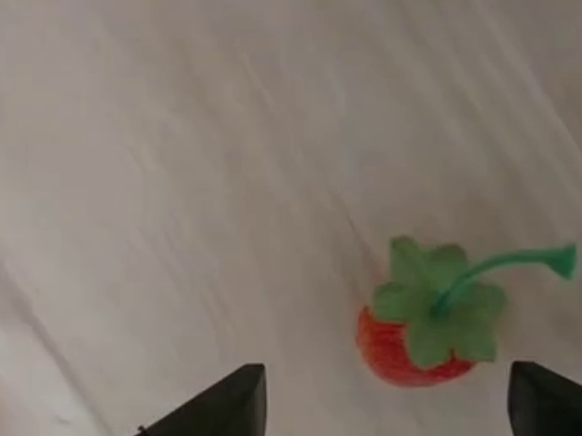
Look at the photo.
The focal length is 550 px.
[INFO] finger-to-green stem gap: 4.3 cm.
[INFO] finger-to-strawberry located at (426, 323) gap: 1.5 cm.
